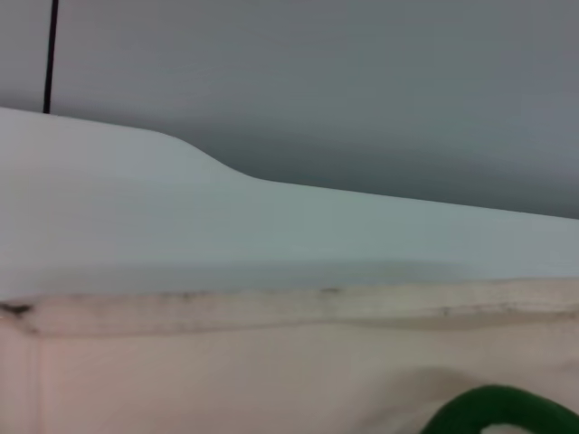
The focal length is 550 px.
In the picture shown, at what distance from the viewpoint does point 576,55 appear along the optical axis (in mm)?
343

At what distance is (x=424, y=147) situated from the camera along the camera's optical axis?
37.6 cm

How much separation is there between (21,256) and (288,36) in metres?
0.18

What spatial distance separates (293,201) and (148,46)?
0.372 ft

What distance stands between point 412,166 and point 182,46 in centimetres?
18.0

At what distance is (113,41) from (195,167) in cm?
7.4

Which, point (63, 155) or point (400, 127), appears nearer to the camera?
point (63, 155)

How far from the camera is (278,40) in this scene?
0.30 meters

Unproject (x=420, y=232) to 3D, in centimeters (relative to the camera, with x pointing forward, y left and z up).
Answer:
(35.4, -8.8, -0.9)

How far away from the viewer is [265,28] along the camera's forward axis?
0.30 m

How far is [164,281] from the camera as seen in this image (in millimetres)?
276

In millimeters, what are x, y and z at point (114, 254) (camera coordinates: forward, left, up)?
(267, 81, -17)

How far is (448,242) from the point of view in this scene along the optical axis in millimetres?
362

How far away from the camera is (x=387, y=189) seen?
387mm

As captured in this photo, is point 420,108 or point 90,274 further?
point 420,108

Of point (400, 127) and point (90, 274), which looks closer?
point (90, 274)

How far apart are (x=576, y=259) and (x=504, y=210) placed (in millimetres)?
73

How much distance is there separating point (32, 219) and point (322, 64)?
0.18 metres

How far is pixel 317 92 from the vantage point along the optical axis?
1.074 feet

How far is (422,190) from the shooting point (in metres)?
0.40

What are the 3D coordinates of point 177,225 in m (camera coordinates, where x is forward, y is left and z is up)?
(0.285, 0.055, -0.003)
